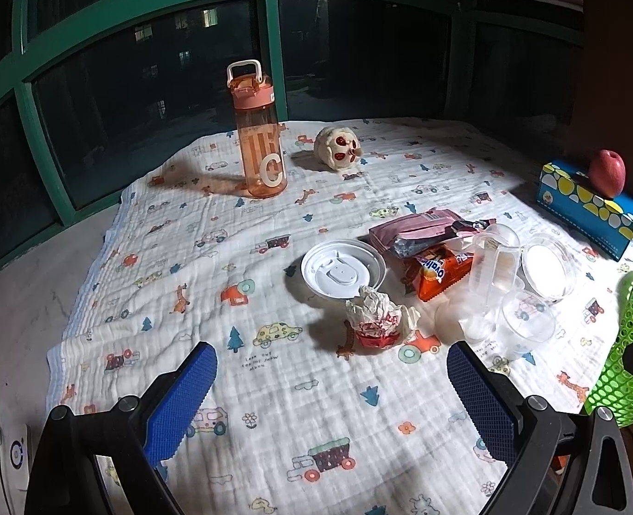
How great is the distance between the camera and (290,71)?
1.920ft

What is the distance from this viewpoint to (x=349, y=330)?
0.910 feet

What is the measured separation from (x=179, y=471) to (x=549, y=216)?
26.03 inches

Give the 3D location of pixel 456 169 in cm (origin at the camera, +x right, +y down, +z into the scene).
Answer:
(30.2, -19.3, 54.2)

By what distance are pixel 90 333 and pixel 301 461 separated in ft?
1.033

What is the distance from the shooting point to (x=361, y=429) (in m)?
0.201

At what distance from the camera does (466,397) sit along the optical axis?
86 mm

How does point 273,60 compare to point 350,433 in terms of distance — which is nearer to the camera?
point 350,433

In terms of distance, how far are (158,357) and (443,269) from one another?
0.315 meters

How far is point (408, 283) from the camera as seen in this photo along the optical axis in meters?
0.287

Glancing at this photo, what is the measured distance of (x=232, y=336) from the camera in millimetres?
283

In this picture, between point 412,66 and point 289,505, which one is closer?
point 289,505

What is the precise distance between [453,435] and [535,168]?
2.318 ft

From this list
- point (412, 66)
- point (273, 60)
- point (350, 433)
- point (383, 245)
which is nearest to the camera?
point (350, 433)

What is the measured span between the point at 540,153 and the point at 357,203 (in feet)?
2.084

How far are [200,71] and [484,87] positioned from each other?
84.5cm

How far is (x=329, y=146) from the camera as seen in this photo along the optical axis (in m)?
0.508

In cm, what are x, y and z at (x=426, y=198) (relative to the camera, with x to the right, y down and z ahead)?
(18.8, -10.2, 45.4)

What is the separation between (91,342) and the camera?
27.3 cm

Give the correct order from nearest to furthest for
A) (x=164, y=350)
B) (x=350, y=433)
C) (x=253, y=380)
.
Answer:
(x=350, y=433) < (x=253, y=380) < (x=164, y=350)

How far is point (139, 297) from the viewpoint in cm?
32.8

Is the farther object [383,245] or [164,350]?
[383,245]

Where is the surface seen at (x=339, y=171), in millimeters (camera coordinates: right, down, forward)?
(44, -171, 544)
